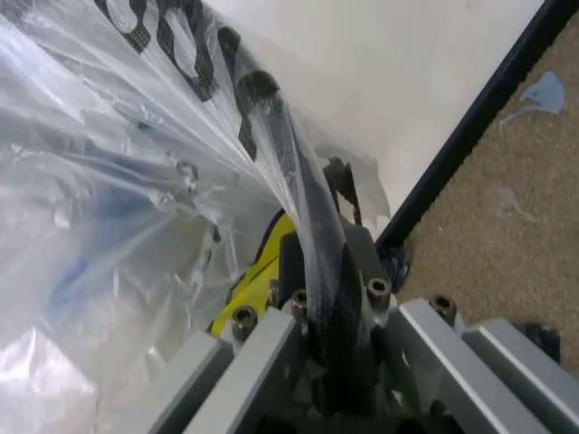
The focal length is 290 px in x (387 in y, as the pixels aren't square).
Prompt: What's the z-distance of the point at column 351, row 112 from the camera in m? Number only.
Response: 0.396

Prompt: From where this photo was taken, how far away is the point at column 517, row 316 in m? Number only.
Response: 0.381

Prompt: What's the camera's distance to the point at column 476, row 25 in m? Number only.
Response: 0.382

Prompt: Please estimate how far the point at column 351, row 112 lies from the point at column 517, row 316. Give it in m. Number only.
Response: 0.296

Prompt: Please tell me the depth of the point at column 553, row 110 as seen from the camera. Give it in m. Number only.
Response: 0.395

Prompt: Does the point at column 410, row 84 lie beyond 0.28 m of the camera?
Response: Yes.

